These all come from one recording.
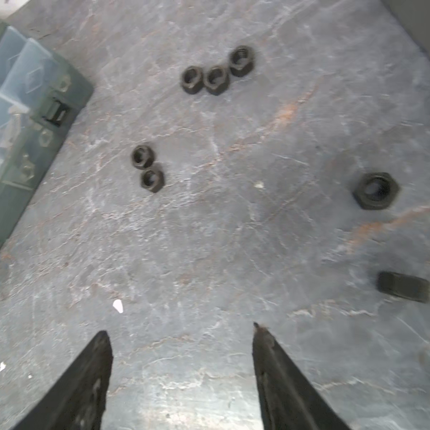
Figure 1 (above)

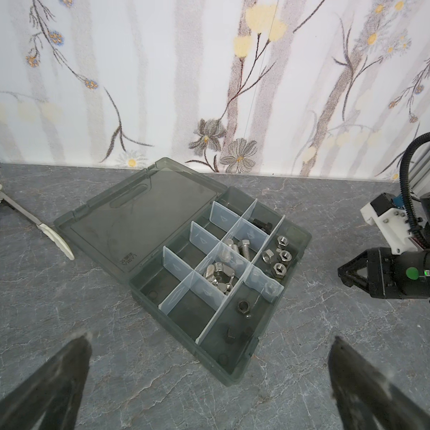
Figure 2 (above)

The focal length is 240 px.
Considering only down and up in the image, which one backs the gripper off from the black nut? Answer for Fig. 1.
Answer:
down
